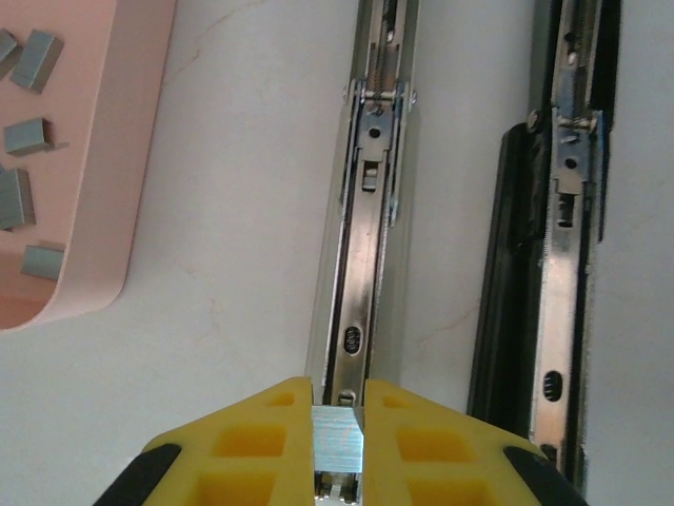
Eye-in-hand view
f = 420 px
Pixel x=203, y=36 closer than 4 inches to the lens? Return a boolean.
False
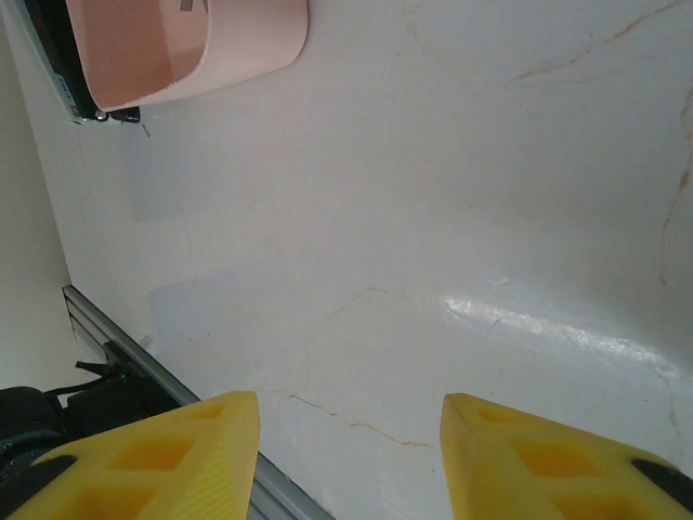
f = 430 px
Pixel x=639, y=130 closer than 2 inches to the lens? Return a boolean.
False
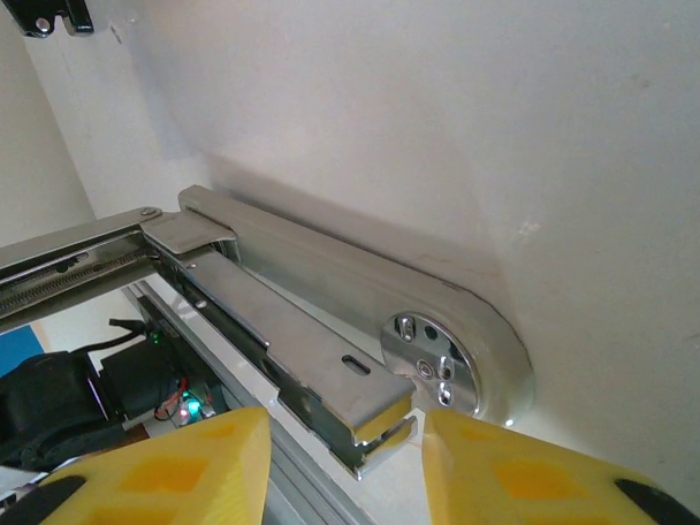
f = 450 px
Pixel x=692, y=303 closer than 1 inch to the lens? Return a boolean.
False
